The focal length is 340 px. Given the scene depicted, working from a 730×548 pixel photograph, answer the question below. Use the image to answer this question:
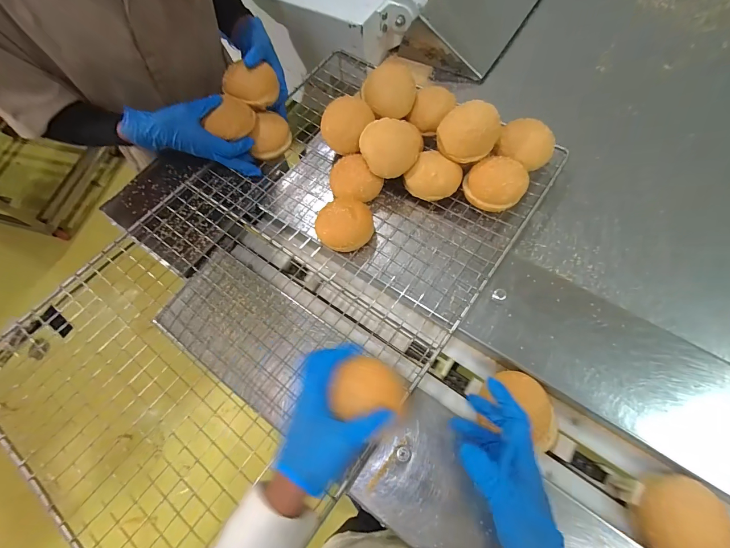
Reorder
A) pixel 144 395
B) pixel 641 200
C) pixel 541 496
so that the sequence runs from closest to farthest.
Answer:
pixel 541 496
pixel 144 395
pixel 641 200

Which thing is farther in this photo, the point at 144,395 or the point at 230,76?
the point at 230,76

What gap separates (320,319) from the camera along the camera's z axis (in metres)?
0.512

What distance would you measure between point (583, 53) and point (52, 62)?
3.280 feet

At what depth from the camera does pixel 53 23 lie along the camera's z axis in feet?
1.510

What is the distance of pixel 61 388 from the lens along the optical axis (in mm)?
488

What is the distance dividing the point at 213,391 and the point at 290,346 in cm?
11.8

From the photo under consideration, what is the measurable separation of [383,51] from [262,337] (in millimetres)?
704

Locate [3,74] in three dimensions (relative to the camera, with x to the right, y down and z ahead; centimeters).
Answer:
(-51.1, -28.2, 48.4)

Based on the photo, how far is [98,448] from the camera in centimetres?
44.7

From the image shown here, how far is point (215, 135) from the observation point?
0.563 metres

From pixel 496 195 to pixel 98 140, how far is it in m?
0.655

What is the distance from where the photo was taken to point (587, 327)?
476 millimetres

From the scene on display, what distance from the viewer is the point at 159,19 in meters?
0.527

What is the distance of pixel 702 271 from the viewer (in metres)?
0.540

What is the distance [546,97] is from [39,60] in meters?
0.917

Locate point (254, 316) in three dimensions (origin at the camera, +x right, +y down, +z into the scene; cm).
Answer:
(-17.1, 6.6, 53.0)

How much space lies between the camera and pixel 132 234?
0.593 m

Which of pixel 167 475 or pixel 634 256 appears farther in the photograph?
pixel 634 256

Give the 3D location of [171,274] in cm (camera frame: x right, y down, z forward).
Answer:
(-32.0, 0.0, 56.6)

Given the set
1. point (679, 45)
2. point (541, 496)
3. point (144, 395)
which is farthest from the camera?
point (679, 45)

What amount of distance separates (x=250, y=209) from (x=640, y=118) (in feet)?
2.500

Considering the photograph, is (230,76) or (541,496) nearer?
(541,496)
